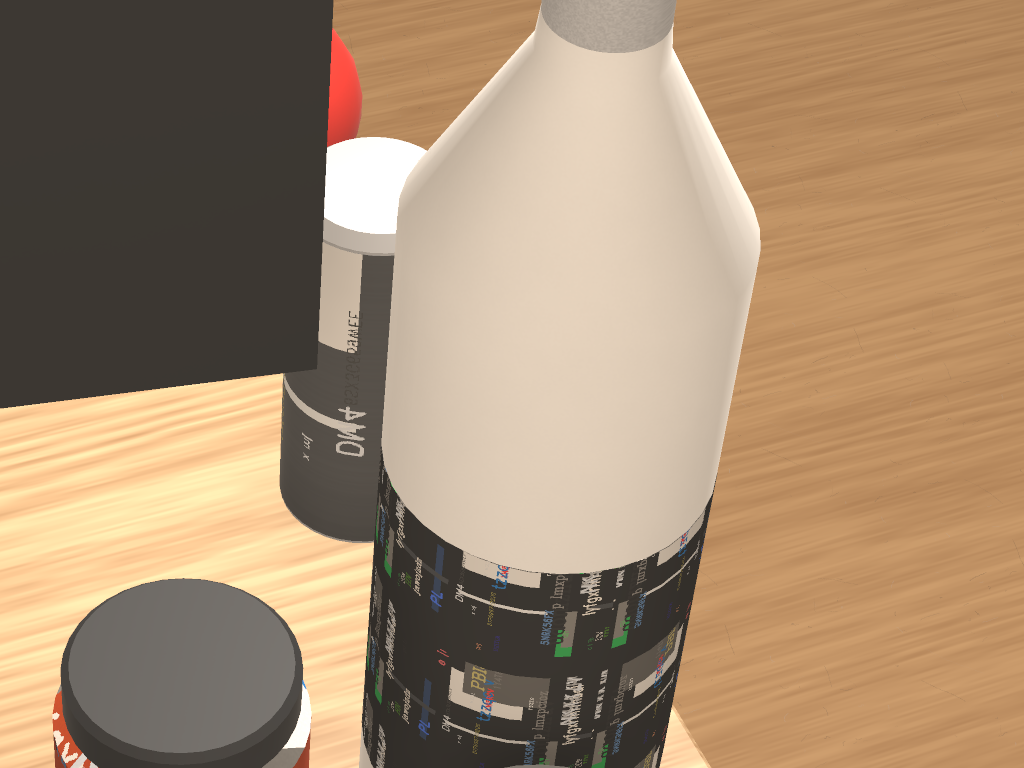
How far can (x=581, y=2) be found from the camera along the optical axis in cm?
58.9

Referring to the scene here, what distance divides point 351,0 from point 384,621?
1428 mm

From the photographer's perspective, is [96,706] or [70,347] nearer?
[96,706]

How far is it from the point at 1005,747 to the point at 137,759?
1.049 m

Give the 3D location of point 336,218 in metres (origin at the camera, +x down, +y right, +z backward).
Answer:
(-0.049, -0.052, -0.795)

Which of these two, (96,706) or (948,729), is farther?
(948,729)

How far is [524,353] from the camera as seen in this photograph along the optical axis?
623mm

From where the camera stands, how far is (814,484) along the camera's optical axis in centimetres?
176.6

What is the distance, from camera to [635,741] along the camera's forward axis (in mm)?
739

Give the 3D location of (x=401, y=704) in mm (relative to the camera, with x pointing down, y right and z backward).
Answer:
(87, -30, -734)

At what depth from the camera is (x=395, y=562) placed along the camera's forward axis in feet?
2.308

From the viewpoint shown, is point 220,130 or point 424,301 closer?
point 424,301

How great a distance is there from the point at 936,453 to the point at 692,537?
3.698 feet

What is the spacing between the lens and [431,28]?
208.6 cm

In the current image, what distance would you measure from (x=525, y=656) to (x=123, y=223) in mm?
161

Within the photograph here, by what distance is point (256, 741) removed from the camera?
0.659 meters

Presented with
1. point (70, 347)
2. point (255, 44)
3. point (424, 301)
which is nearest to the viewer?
point (424, 301)

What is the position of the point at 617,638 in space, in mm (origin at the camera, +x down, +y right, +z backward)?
(66, 27, -697)

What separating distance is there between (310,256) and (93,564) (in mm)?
165

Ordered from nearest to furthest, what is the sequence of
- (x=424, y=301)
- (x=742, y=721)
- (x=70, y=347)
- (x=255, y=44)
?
1. (x=424, y=301)
2. (x=255, y=44)
3. (x=70, y=347)
4. (x=742, y=721)

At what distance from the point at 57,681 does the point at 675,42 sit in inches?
52.85

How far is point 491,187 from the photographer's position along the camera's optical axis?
24.31 inches

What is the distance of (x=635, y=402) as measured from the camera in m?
0.635
